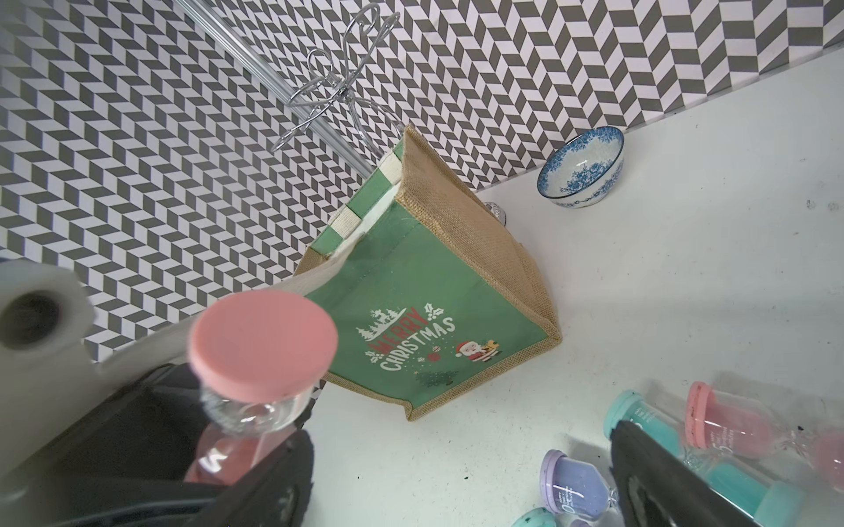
**Question:** What's the approach-axis offset to the canvas bag at [410, 283] from the fingertips?
(1) 7.0 in (2) 3.6 in (3) 1.8 in (4) 13.8 in
**Answer:** 1

**Question:** For the canvas bag at [410, 283], what's the left/right correction for the gripper?
(1) 1.3 in to the right (2) 1.3 in to the left
**Answer:** 2

